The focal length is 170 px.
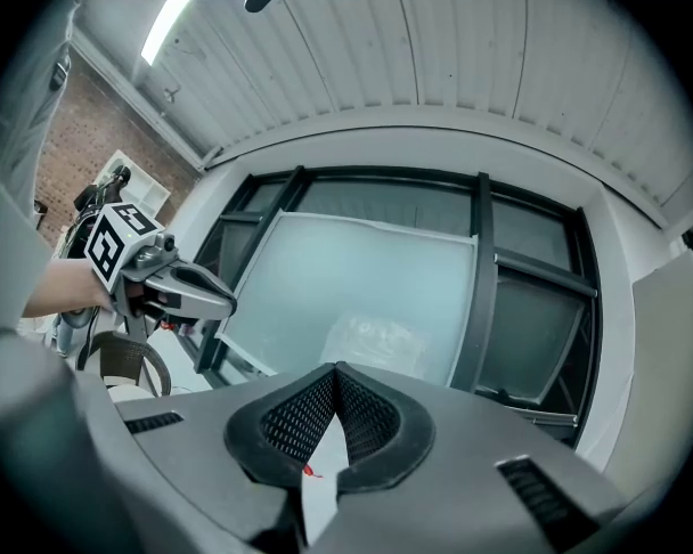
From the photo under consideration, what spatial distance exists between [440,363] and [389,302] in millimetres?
420

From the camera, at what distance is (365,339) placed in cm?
35.7

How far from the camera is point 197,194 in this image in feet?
5.765

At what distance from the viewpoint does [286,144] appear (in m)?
1.368

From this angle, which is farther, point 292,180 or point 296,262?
point 292,180

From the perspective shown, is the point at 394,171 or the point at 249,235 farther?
the point at 249,235

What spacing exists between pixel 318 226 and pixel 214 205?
145.1 centimetres

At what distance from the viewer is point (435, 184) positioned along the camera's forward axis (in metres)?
1.172

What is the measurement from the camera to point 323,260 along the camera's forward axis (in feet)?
3.811

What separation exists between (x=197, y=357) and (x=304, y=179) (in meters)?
1.943

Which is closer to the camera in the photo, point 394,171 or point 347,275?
point 347,275

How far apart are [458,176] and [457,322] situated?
104.5 cm

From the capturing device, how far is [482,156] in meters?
0.854

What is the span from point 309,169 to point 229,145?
1482mm

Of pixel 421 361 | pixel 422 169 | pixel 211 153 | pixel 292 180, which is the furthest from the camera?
pixel 211 153

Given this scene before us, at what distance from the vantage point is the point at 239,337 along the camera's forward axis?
1149 millimetres

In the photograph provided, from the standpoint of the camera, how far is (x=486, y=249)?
2.581ft

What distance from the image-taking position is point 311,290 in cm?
110.7

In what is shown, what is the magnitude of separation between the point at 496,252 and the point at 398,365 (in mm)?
895

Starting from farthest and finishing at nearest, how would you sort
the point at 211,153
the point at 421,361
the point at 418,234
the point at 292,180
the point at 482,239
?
the point at 211,153 > the point at 292,180 > the point at 418,234 > the point at 482,239 > the point at 421,361

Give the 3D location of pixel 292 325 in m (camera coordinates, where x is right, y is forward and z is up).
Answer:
(-0.348, 1.059, -0.314)

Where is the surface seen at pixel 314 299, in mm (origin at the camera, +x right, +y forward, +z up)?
(-207, 1079, -142)

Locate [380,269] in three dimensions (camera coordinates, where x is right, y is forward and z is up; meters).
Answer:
(0.203, 1.025, 0.044)
